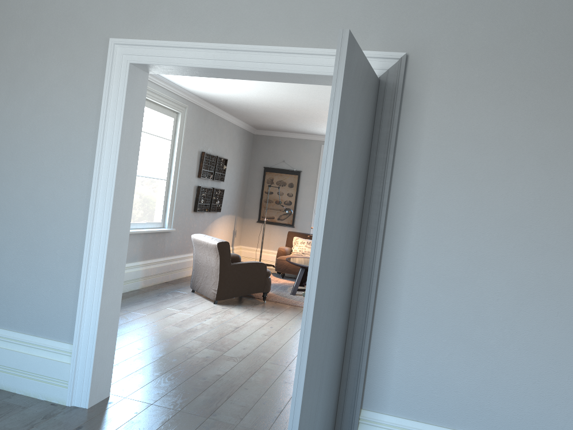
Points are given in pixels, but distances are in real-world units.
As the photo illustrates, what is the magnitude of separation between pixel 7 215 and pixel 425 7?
2.76 metres

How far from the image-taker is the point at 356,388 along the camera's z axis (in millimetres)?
2638

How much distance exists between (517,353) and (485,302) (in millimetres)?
279

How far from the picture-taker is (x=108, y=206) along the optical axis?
302 cm

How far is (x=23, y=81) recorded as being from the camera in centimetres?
319

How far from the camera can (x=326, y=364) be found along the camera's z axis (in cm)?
232

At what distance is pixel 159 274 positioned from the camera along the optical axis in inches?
282

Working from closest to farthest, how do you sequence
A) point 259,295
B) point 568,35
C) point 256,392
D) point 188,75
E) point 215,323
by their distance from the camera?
1. point 568,35
2. point 188,75
3. point 256,392
4. point 215,323
5. point 259,295

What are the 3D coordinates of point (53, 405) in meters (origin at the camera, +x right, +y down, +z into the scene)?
(-1.38, 1.13, 3.04)

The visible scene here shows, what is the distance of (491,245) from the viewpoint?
8.23 ft

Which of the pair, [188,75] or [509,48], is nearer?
[509,48]

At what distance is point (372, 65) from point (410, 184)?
647mm

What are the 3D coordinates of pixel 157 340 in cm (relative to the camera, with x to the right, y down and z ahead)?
(-115, 112, 457)

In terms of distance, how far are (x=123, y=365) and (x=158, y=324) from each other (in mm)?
1253

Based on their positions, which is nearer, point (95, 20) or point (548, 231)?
point (548, 231)

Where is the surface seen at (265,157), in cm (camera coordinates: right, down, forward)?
(-42, -117, 1033)

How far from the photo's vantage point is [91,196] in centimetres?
302

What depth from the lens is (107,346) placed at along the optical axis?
10.4 ft

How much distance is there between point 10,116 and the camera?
10.5ft

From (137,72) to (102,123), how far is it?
38 cm

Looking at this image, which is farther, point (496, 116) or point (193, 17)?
point (193, 17)

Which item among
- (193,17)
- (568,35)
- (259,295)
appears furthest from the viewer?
(259,295)

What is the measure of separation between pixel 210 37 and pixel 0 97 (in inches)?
57.2
